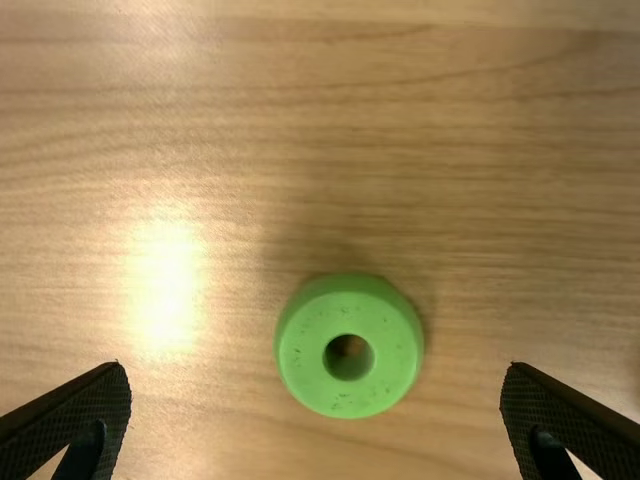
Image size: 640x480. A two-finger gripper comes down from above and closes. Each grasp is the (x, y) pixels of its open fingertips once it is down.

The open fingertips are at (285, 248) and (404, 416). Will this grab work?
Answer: Yes

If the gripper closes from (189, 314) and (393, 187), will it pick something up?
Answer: No

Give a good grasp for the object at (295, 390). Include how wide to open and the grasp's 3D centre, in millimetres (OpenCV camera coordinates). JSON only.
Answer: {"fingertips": [[250, 341], [449, 329]], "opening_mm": 74, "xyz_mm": [13, 35, 145]}

